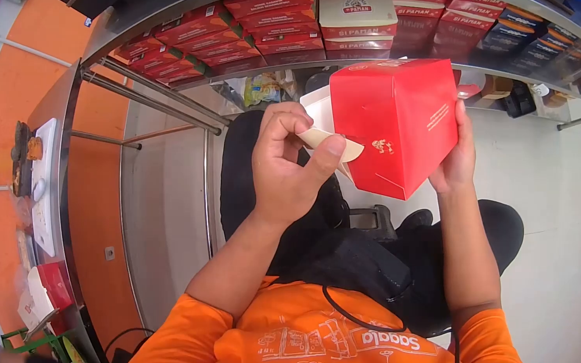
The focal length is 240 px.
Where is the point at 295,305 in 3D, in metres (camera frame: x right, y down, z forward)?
(0.003, 0.173, 0.308)

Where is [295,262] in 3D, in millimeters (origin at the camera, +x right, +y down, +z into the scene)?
(6, 138, 395)

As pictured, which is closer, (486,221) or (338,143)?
(338,143)

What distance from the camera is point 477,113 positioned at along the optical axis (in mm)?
840

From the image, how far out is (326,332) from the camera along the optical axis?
25.1 centimetres

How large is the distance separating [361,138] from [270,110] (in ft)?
0.340

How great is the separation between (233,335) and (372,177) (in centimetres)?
22.2

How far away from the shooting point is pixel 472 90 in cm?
69.3

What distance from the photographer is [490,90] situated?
71.1 centimetres

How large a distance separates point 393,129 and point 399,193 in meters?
0.058

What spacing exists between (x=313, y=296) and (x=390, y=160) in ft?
0.756

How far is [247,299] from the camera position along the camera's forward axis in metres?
0.336

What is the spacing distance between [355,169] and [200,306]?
0.882ft

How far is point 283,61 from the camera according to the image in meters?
0.644

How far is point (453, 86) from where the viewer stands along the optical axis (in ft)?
0.781

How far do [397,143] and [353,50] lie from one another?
519mm

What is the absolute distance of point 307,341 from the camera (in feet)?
0.749

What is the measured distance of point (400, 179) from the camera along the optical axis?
0.616ft

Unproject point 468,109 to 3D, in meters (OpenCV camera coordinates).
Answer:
(0.795, -0.338, 0.839)
